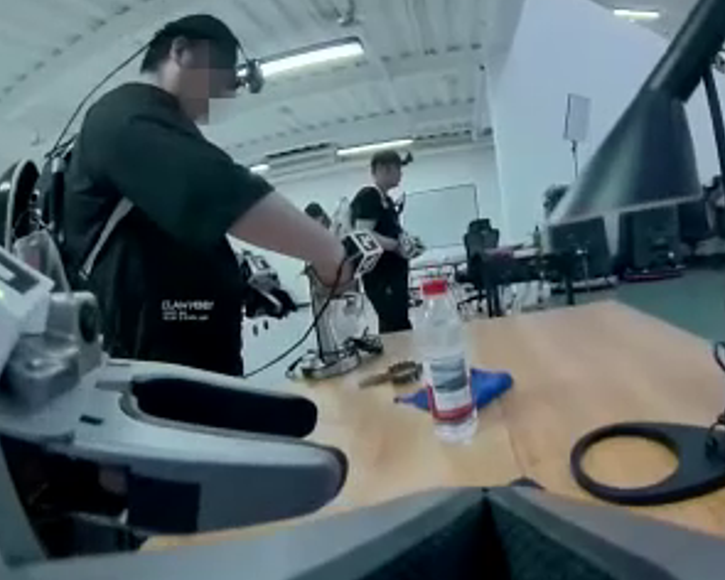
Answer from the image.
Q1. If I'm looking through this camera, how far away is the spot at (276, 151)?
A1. 17.1 feet

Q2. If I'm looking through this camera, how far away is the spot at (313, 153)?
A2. 16.9 feet

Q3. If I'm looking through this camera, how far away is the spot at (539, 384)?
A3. 1.9 feet

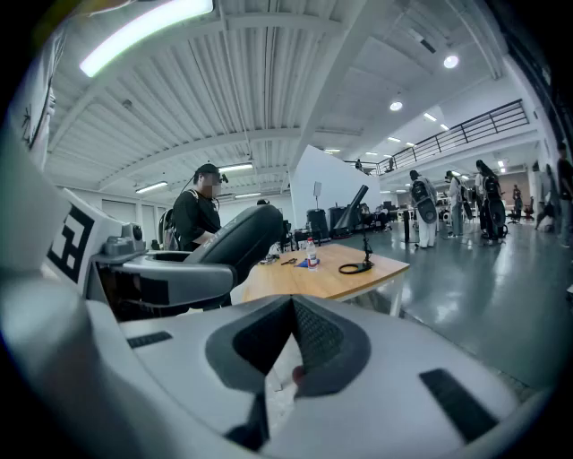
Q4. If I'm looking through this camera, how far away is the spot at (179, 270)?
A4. 0.3 feet

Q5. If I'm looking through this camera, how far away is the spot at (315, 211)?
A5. 13.4 feet

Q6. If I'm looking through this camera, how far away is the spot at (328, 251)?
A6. 4.4 feet

